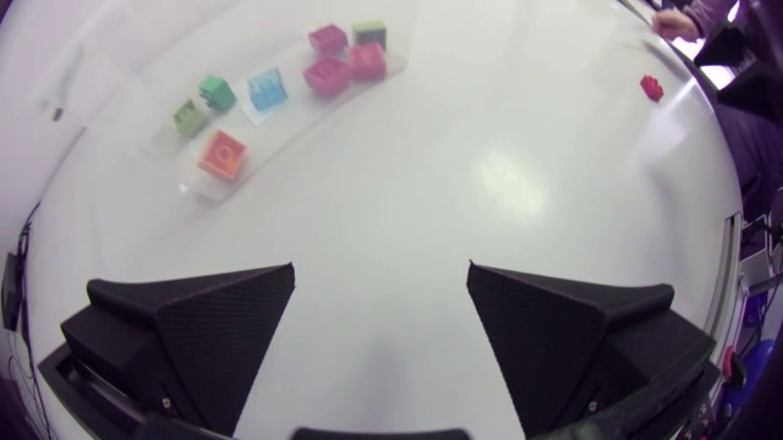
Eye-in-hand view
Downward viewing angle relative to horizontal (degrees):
70
